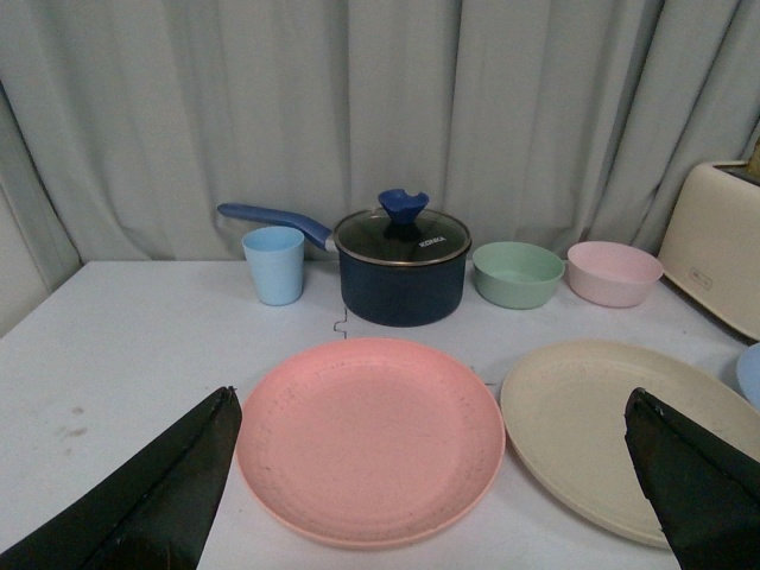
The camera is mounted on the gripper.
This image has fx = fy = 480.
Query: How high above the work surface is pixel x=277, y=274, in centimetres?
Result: Approx. 5.0 cm.
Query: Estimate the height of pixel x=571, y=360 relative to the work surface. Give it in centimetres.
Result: Approx. 2.0 cm.
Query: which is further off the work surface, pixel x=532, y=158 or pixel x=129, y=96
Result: Pixel x=129, y=96.
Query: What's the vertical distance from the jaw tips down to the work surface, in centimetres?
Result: Approx. 26.5 cm.
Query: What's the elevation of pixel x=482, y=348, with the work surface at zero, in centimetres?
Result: Approx. 0.0 cm.
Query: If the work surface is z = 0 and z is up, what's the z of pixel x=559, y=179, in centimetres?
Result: Approx. 13.5 cm.
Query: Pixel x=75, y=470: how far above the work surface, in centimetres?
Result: Approx. 0.0 cm.
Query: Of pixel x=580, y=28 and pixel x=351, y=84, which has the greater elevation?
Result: Pixel x=580, y=28.
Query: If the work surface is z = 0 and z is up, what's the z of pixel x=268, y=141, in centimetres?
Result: Approx. 18.9 cm.
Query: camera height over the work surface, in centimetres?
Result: Approx. 33.6 cm.
